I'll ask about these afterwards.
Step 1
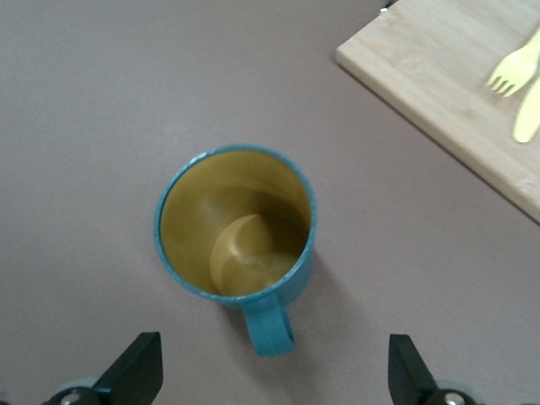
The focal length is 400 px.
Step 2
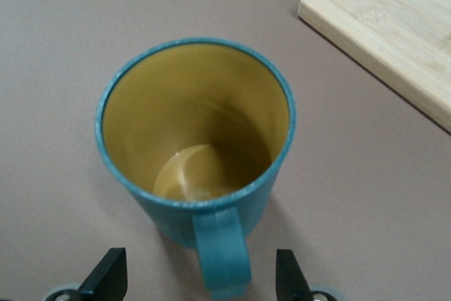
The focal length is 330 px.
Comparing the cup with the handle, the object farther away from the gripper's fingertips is the cup.
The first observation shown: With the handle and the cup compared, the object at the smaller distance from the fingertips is the handle.
